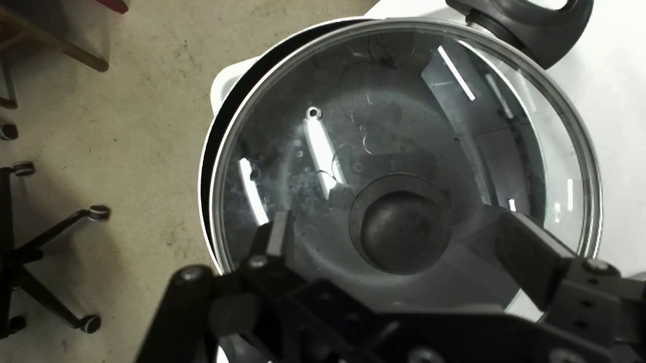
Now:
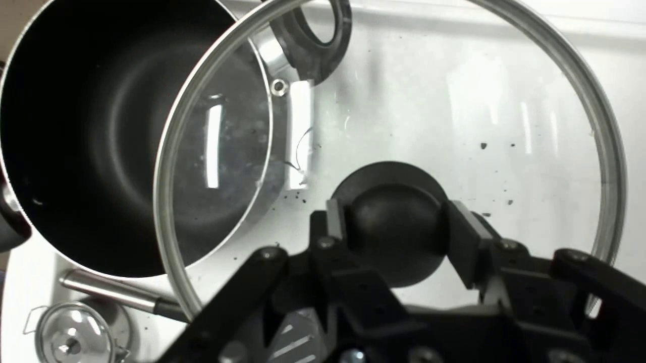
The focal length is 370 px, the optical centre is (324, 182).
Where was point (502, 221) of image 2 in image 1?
out of view
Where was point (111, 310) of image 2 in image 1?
out of view
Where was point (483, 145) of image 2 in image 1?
out of view
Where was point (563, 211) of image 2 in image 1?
out of view
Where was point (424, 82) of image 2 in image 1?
[628, 24]
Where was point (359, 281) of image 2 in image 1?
on the gripper
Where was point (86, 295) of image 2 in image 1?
out of view
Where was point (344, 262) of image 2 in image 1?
on the gripper
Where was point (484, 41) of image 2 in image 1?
out of view
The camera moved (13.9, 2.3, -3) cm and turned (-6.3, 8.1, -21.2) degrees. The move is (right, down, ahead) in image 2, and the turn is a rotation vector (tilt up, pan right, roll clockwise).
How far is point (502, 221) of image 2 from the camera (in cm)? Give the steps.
In image 1: out of view, so can't triangulate
Depth ≈ 34.4 cm
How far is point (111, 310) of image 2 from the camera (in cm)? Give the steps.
In image 1: out of view, so can't triangulate
Depth ≈ 42.6 cm
